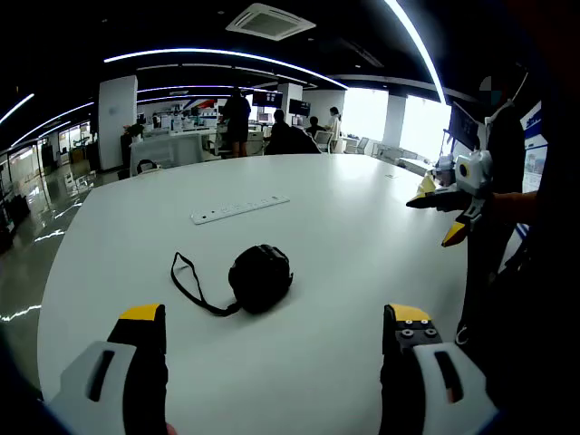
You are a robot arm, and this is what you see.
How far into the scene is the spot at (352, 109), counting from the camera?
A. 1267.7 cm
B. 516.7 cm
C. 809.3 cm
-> B.
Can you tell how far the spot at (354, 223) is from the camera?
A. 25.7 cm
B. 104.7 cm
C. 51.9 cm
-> C.
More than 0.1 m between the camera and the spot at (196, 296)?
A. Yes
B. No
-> A.
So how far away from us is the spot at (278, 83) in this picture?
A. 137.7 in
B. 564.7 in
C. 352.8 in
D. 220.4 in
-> D.
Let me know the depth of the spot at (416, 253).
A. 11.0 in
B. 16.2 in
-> B.
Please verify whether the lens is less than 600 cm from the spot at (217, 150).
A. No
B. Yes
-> B.
